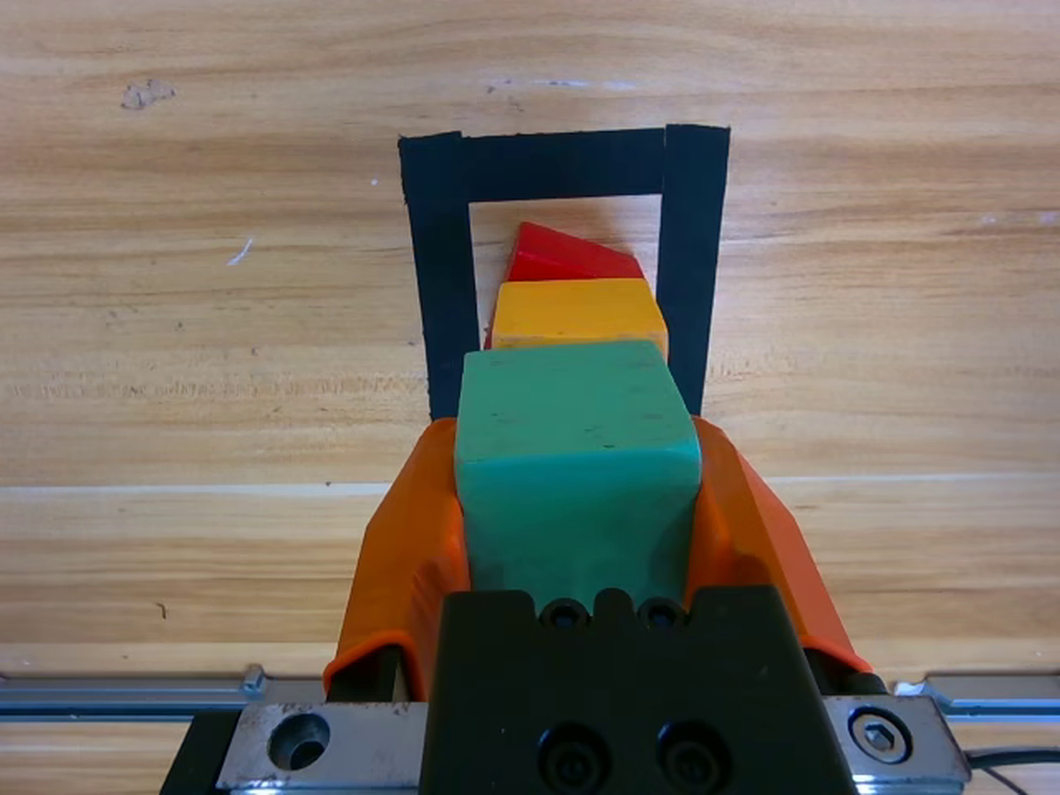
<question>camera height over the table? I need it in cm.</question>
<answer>It's 21.7 cm up.</answer>
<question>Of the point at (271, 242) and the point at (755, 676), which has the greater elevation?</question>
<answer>The point at (755, 676) is higher.</answer>
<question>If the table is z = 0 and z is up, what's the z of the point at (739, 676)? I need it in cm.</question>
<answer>Its height is 17.0 cm.</answer>
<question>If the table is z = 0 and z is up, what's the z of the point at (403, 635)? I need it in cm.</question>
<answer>Its height is 15.6 cm.</answer>
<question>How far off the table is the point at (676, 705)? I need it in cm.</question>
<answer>Its height is 17.3 cm.</answer>
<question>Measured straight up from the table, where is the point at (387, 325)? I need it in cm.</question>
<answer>It's 0.0 cm up.</answer>
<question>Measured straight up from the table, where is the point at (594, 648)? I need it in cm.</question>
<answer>It's 16.6 cm up.</answer>
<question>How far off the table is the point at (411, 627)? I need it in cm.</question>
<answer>Its height is 15.4 cm.</answer>
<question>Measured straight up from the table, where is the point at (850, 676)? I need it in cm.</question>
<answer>It's 16.0 cm up.</answer>
